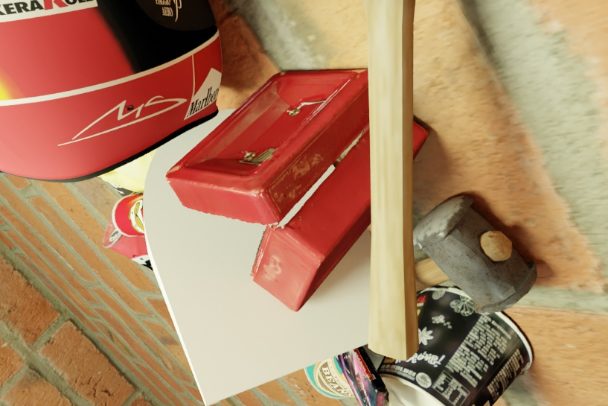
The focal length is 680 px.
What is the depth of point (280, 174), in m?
0.483
